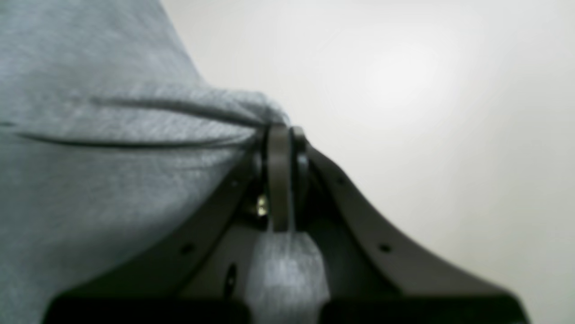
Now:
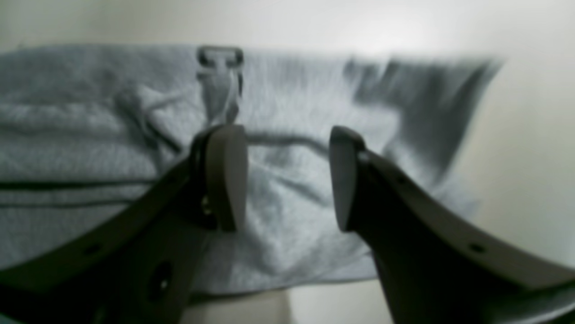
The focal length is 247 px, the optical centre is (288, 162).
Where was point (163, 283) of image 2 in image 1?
on the gripper
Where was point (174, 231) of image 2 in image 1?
on the gripper
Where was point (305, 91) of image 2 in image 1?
hidden
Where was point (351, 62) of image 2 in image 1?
hidden
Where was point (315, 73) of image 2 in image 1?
hidden
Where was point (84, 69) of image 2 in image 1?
out of view
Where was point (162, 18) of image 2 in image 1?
out of view
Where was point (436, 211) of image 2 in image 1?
on the gripper
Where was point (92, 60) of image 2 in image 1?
out of view
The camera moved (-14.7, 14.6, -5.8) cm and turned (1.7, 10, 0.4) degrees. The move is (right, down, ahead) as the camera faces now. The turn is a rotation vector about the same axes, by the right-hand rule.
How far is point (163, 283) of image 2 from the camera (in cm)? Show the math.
Match in image 1: it moves with the camera, so can't triangulate
Depth by eye ≈ 7.0 cm
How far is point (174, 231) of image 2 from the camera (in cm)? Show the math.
Match in image 1: it moves with the camera, so can't triangulate
Depth by eye ≈ 7.5 cm
